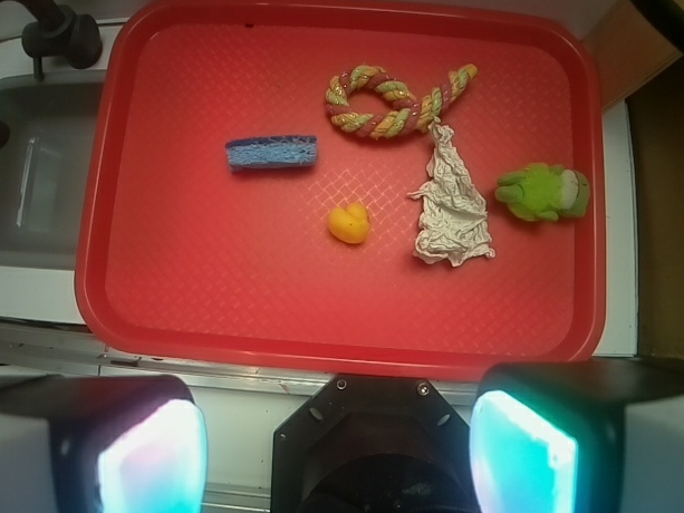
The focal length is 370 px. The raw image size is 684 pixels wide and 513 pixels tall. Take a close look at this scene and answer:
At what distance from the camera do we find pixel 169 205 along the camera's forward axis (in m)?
0.297

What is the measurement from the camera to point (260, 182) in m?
0.300

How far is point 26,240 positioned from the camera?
0.966ft

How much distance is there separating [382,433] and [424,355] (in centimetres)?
8.0

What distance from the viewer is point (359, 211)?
0.283 meters

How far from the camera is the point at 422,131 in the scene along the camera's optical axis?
304 mm

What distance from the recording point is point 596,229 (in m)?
0.286

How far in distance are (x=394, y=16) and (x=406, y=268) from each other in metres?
0.217

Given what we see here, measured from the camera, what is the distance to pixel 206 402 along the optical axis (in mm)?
282

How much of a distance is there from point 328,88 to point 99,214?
0.703 ft

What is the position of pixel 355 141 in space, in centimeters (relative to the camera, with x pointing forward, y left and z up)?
(30.5, -1.1, 9.5)

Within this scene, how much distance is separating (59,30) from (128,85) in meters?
0.075

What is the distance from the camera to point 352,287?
29.3cm

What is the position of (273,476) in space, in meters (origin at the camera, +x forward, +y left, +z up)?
(0.259, 0.049, -0.161)

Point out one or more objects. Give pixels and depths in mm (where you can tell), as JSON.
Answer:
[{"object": "green animal", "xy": [542, 192], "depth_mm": 273}, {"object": "yellow duck-like toy", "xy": [349, 224], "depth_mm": 280}, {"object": "orange-red tray", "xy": [211, 301], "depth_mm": 289}, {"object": "blue sponge", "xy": [271, 153], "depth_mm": 284}, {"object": "braided rope toy", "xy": [395, 100]}]
